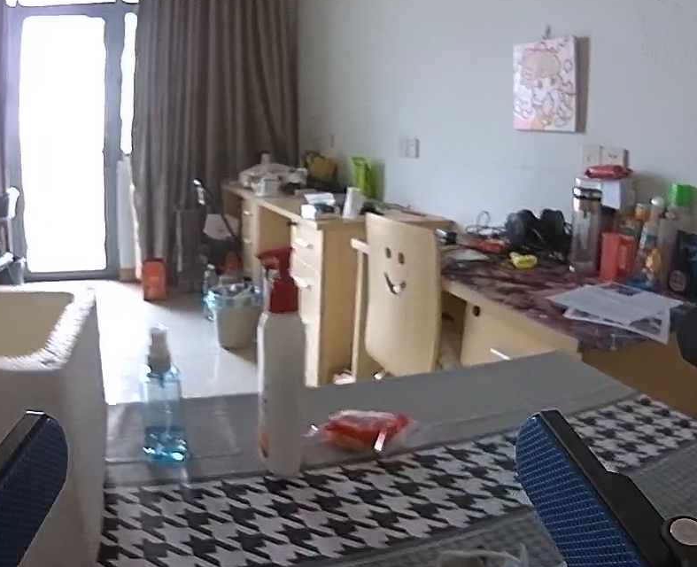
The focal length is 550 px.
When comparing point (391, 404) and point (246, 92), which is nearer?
point (391, 404)

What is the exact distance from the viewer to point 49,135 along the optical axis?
327.6 centimetres

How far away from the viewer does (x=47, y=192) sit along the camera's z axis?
3363 mm

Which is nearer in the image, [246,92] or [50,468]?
[50,468]

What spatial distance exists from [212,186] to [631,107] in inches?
116.09

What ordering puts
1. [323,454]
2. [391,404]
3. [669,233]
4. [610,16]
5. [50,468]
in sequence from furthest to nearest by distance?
1. [610,16]
2. [669,233]
3. [391,404]
4. [323,454]
5. [50,468]

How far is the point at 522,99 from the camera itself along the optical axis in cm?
167.6

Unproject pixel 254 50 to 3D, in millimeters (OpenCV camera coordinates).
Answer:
(-643, -1657, 3590)

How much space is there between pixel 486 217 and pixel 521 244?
43.8 cm

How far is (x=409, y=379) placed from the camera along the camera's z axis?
66.5 cm

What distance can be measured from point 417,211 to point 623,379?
1608 millimetres

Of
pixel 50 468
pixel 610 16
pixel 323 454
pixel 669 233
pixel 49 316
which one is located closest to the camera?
pixel 50 468

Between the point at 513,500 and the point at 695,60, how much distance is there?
3.917 ft

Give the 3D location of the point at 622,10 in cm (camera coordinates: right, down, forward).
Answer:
(77.9, -73.3, 123.6)

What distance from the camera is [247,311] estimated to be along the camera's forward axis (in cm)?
266.3

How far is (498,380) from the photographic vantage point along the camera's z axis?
0.673 m

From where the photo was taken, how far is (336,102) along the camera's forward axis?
3143mm

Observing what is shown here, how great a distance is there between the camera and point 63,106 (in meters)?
3.275

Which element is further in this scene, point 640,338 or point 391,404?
point 640,338

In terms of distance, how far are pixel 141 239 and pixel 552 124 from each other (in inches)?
111.80

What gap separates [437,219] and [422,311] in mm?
992

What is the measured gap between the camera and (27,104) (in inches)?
124.07

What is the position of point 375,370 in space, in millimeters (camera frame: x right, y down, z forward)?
(83, 266, 1657)
